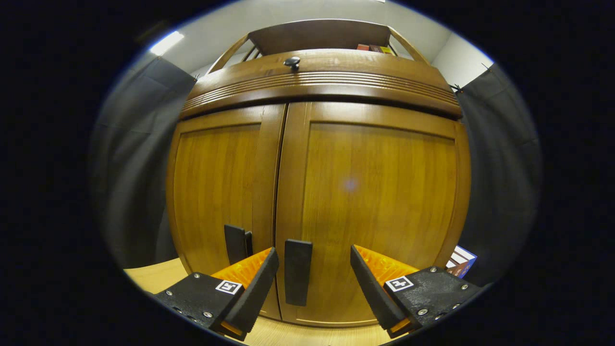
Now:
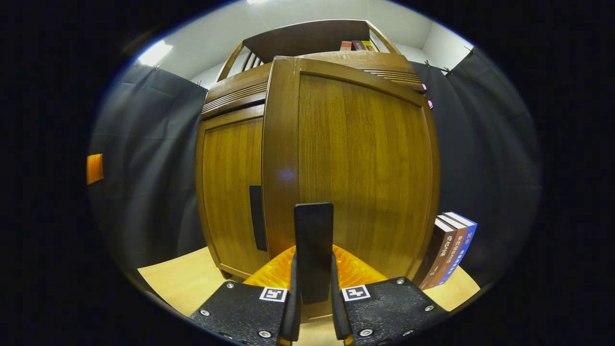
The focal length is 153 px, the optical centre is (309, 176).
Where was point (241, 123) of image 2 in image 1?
[224, 130]
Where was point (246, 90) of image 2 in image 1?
[236, 86]
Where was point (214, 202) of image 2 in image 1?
[186, 224]
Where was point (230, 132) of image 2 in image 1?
[208, 140]
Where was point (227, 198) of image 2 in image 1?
[201, 225]
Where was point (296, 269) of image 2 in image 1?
on the gripper
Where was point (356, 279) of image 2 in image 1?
on the gripper
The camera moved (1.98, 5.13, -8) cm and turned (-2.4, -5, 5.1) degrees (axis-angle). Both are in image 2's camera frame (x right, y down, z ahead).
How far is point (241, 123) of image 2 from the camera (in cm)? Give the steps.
Match in image 1: (224, 130)
Lens distortion: too large to triangulate
Depth: about 30.9 cm
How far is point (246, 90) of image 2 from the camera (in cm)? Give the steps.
Match in image 1: (236, 86)
Lens distortion: too large to triangulate
Depth: about 30.7 cm
